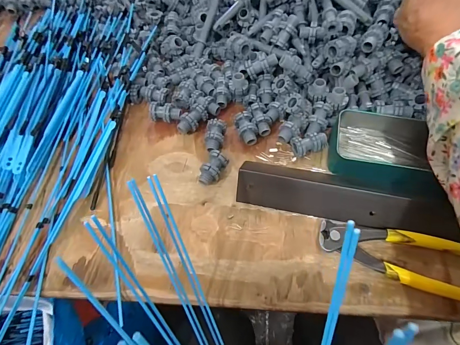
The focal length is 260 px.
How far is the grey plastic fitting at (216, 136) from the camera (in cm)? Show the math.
Endpoints: (216, 118), (209, 151)
Actual size ≈ 3.9 cm
Size in the image = √((216 − 209)² + (151 − 118)²) = 34 px
Distance = focal length × actual size / size in the image = 260 × 3.9 / 34 = 29.8 cm
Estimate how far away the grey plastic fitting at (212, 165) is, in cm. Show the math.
Endpoints: (220, 151), (202, 184)
Actual size ≈ 4.1 cm
Size in the image = √((220 − 202)² + (184 − 151)²) = 38 px
Distance = focal length × actual size / size in the image = 260 × 4.1 / 38 = 28.1 cm
